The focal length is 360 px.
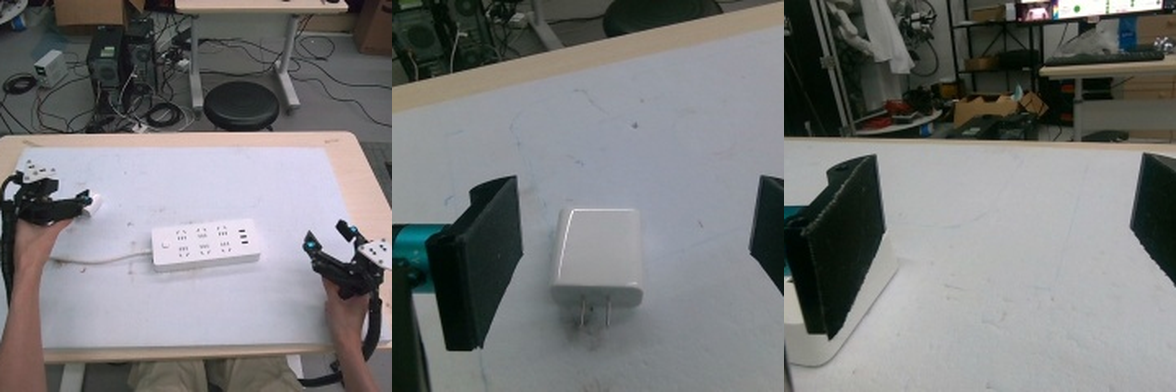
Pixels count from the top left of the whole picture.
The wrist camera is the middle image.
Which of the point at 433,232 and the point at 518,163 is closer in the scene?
the point at 433,232

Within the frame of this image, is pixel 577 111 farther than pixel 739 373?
Yes

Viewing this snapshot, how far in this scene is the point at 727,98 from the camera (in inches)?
11.73

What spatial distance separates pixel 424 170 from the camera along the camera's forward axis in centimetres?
26.5

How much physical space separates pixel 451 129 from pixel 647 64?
0.186 meters

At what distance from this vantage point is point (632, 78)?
12.68 inches

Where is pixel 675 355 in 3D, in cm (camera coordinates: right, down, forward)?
(4.4, 8.0, 17.6)

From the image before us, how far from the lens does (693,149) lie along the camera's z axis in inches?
10.35

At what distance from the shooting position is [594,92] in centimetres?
31.2

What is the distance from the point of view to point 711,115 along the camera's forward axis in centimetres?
28.6

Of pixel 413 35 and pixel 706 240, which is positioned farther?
pixel 413 35

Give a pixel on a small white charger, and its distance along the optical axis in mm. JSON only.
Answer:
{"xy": [598, 255], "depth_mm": 182}

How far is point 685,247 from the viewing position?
0.697 feet

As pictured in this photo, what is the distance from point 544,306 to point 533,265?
2.7cm

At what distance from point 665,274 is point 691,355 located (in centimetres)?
4.5

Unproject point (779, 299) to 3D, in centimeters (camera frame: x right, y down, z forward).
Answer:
(10.6, 5.7, 18.9)

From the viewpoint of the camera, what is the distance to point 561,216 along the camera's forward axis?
200 mm

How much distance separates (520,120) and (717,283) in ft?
0.645
